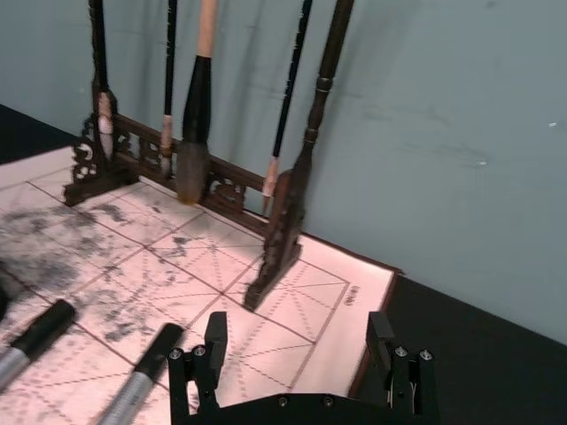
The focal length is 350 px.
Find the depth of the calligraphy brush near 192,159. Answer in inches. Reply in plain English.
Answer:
I'd estimate 12.5 inches.
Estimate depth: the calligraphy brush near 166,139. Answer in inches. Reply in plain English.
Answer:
I'd say 13.6 inches.
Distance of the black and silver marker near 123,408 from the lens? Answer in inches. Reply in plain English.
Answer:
8.7 inches.
